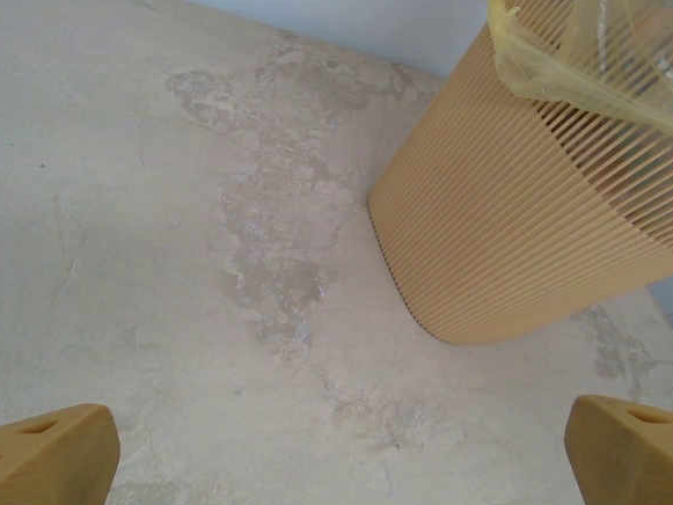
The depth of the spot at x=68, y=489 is 7.9 cm.
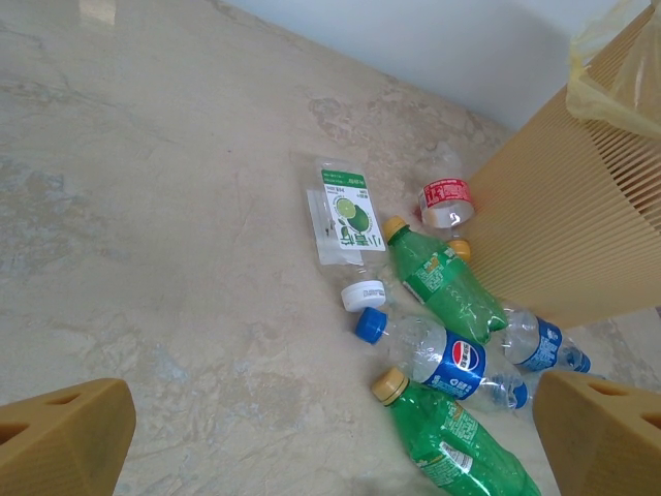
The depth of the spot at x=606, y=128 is 34.3 cm.
